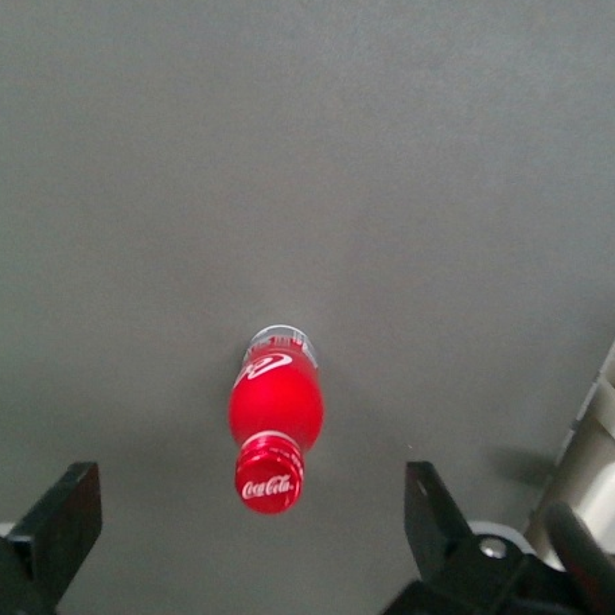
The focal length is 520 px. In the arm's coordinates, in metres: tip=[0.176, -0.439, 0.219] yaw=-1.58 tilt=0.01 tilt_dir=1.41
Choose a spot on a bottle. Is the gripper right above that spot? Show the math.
Bottle: pixel (277, 405)
Spot straight below the gripper: (263, 362)
Gap right in the image: about 0.008 m
Gap up in the image: about -0.012 m
Image right, in the arm's axes = (cos(yaw), sin(yaw)) = (cos(-1.58), sin(-1.58)) = (-0.009, -1.000)
Image up, in the arm's axes = (-sin(yaw), cos(yaw)) = (1.000, -0.009)
Move = gap right * image right + gap up * image up = 0.008 * (-0.009, -1.000) + (-0.012) * (1.000, -0.009) = (-0.012, -0.008) m
New position = tip + move = (0.176, -0.439) + (-0.012, -0.008) = (0.164, -0.447) m
Length of the move = sqrt((-0.012)^2 + (-0.008)^2) = 0.014 m
Lined up (within 0.02 m)? 0.014 < 0.02, so yes
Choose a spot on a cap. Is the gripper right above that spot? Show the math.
Cap: pixel (268, 473)
Spot straight below the gripper: (263, 362)
Gap right in the image: about 0.005 m
Gap up in the image: about -0.022 m
Image right, in the arm's axes = (cos(yaw), sin(yaw)) = (cos(-1.58), sin(-1.58)) = (-0.009, -1.000)
Image up, in the arm's axes = (-sin(yaw), cos(yaw)) = (1.000, -0.009)
Move = gap right * image right + gap up * image up = 0.005 * (-0.009, -1.000) + (-0.022) * (1.000, -0.009) = (-0.022, -0.005) m
New position = tip + move = (0.176, -0.439) + (-0.022, -0.005) = (0.154, -0.444) m
Length of the move = sqrt((-0.022)^2 + (-0.005)^2) = 0.023 m
Lined up (within 0.02 m)? 0.023 >= 0.02, so no
